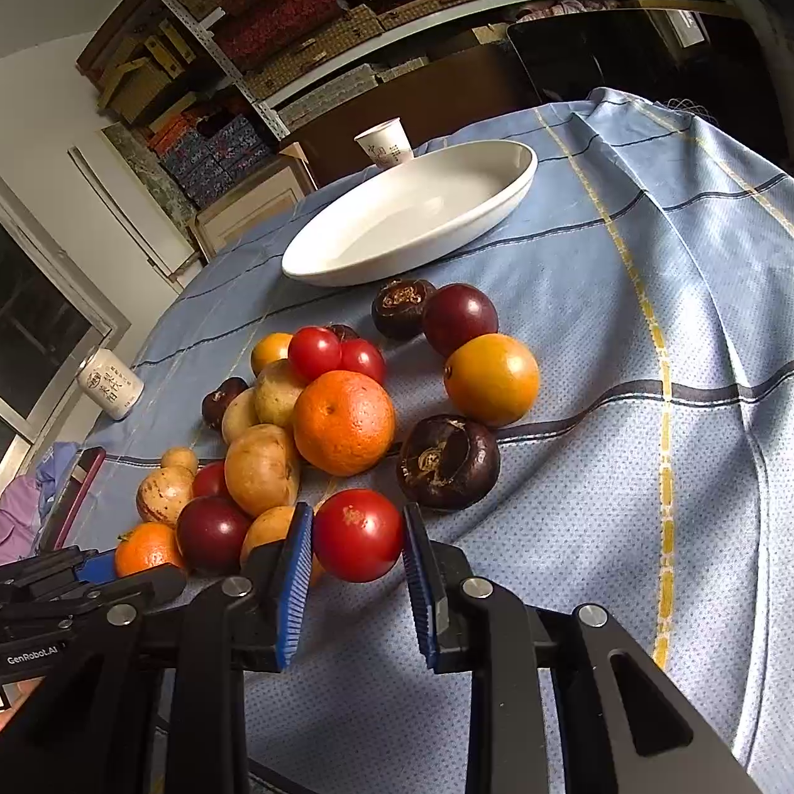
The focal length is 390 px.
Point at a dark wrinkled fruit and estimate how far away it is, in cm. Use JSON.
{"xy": [448, 463], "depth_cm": 13.6}
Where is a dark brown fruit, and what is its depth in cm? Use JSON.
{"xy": [210, 415], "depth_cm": 26.6}
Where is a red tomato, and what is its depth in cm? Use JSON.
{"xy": [357, 528], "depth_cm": 10.9}
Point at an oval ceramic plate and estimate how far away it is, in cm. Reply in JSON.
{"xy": [420, 210], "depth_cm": 34.5}
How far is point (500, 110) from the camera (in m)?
0.895
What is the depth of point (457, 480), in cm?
13.1
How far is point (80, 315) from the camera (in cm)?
124.8
